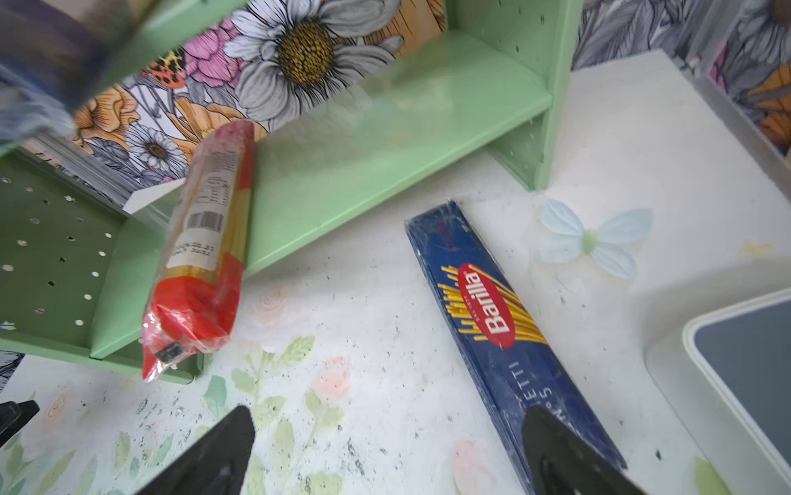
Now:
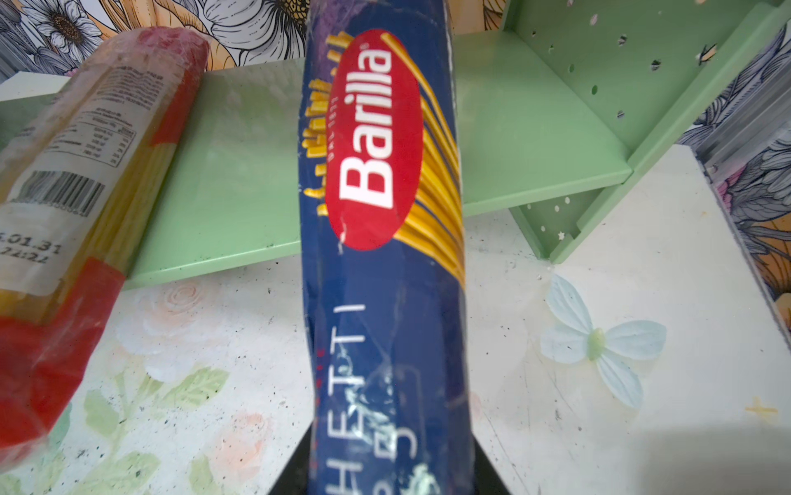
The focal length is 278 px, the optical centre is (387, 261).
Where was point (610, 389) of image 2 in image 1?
[607, 270]
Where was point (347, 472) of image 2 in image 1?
moved
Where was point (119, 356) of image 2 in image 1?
[243, 345]
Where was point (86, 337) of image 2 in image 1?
[232, 294]
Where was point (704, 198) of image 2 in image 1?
[680, 89]
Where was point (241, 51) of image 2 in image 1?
[269, 120]
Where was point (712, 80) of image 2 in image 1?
[564, 20]
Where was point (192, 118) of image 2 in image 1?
[255, 172]
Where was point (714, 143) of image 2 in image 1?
[688, 35]
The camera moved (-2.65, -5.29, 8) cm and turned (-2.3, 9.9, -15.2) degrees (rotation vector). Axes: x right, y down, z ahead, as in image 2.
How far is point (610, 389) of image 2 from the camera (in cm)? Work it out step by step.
Match in image 1: (607, 270)
Lens distortion: small, but non-square pixels can throw off triangulation
Depth ≈ 23.3 cm
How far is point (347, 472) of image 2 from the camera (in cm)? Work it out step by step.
Match in image 1: it moved, so can't triangulate
Depth ≈ 4.9 cm
